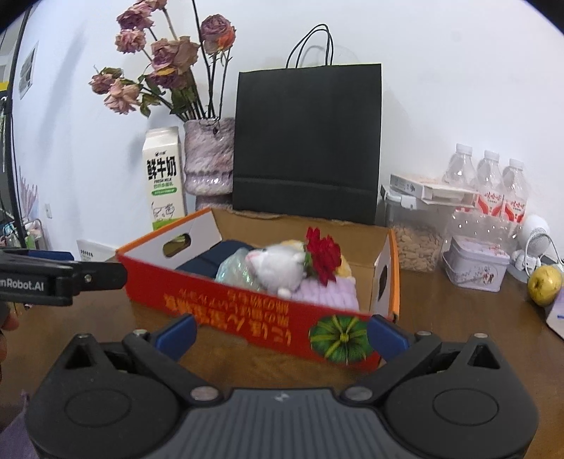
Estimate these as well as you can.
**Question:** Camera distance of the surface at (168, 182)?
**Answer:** 17.6 in

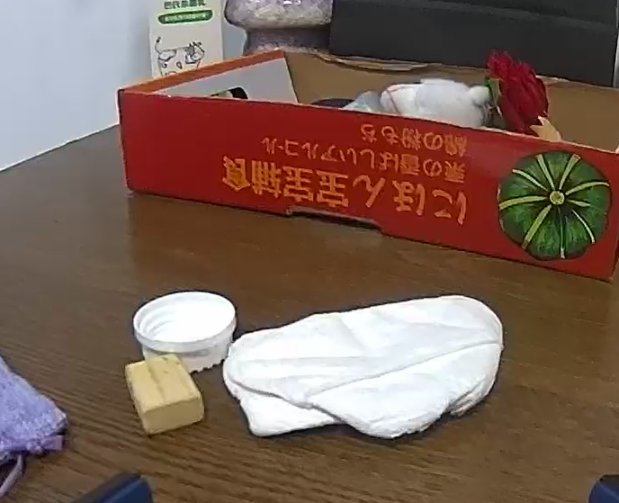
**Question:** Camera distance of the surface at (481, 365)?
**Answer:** 8.8 in

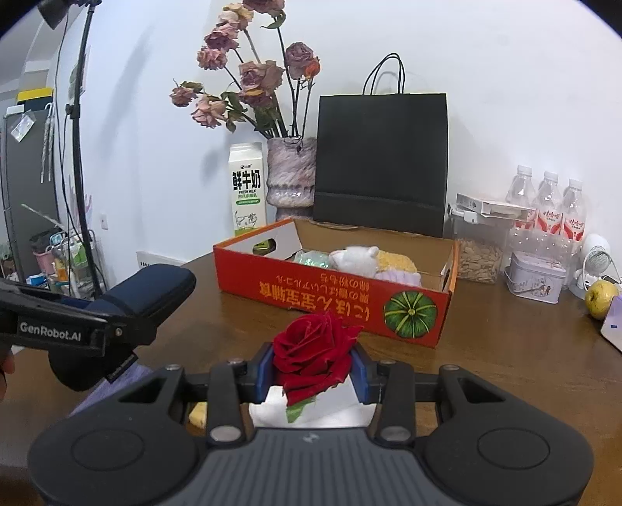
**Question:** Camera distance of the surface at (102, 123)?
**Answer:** 39.5 in

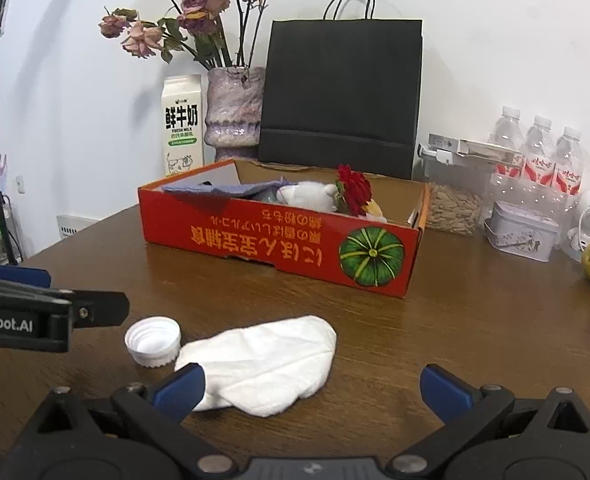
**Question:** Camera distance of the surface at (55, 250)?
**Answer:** 15.0 in

